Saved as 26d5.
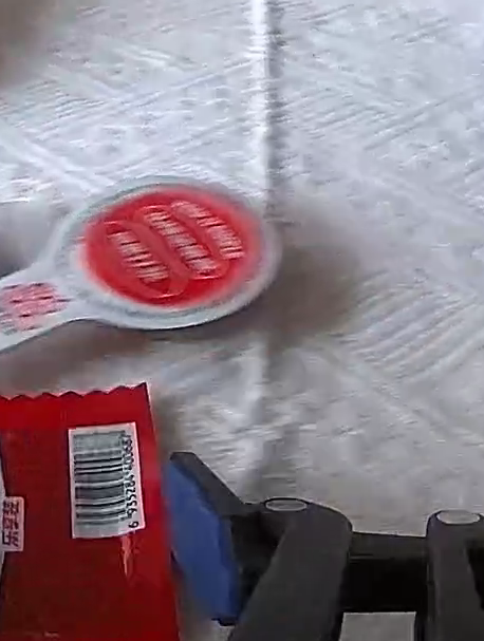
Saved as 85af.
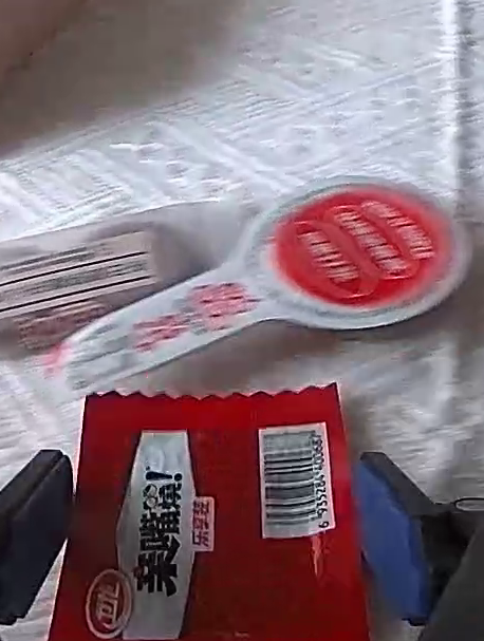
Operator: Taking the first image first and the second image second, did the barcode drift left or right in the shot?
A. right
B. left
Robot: A
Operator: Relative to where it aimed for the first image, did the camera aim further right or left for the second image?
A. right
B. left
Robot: B
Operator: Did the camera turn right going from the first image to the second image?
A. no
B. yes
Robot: A
